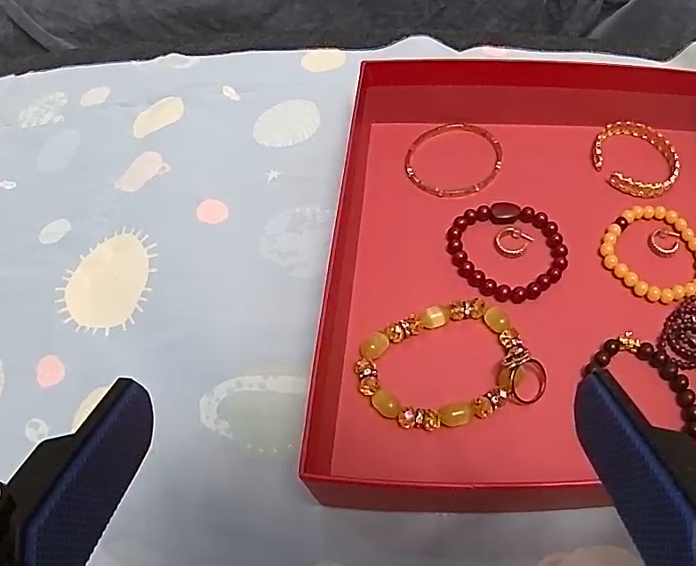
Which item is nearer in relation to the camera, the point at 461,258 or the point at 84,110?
the point at 461,258

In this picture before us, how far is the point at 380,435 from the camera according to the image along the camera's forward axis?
0.23m

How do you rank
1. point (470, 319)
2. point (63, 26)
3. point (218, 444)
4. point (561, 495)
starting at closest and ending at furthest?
point (561, 495) < point (218, 444) < point (470, 319) < point (63, 26)

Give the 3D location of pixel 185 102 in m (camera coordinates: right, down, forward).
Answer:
(-0.123, -0.132, 0.380)

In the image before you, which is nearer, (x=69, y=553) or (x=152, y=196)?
(x=69, y=553)

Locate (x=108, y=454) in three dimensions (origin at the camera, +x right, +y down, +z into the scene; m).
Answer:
(-0.043, 0.032, 0.088)

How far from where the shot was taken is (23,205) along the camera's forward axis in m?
0.34

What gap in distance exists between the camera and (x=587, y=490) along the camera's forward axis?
0.552ft

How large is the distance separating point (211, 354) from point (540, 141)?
9.07 inches

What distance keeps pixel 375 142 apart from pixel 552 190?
112mm

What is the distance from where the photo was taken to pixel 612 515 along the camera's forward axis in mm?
193

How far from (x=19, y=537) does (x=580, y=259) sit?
0.27m

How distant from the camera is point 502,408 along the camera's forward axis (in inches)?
9.01

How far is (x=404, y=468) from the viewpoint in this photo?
219 millimetres

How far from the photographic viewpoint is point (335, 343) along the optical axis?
230 mm

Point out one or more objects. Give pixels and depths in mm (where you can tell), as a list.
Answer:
- thin gold bangle (454, 159)
- dark red bead bracelet (508, 241)
- gold cuff (636, 165): 298 mm
- orange bead bracelet (654, 254)
- yellow stone bracelet (444, 379)
- red tray (340, 266)

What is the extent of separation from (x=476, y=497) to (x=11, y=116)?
0.48 m

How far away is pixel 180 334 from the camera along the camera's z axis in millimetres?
267
